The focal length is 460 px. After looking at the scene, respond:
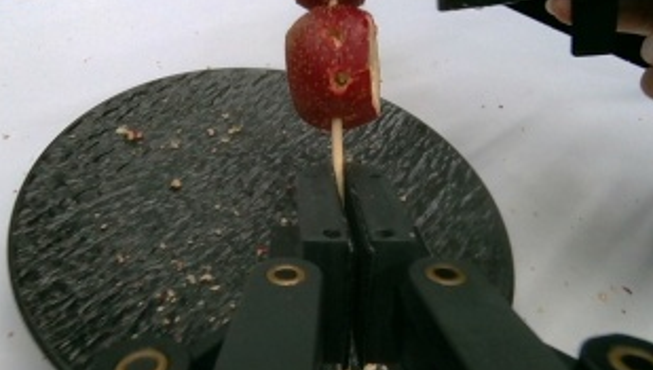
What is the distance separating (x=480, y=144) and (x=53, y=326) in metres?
0.25

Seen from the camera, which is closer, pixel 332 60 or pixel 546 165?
pixel 332 60

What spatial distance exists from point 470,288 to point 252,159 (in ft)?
0.58

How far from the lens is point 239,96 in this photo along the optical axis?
10.25 inches

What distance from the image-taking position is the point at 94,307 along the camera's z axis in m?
0.15

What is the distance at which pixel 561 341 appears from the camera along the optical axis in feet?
0.66

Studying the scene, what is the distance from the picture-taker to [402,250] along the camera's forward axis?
0.258 feet

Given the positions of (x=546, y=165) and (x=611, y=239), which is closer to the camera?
(x=611, y=239)

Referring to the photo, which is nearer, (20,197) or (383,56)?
(20,197)

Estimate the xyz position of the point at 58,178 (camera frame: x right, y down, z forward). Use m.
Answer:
(-0.114, -0.003, 0.187)

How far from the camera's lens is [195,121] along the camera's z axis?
24.1cm

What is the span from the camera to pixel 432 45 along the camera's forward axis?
395 millimetres

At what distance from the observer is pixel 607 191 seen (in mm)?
287

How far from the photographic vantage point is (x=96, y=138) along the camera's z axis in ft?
0.69

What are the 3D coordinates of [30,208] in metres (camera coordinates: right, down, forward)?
(-0.116, 0.009, 0.171)

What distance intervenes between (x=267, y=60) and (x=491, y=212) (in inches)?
7.52

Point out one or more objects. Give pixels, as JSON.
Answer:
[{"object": "wooden skewer", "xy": [334, 146]}]

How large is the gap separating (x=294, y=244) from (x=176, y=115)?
0.578 feet
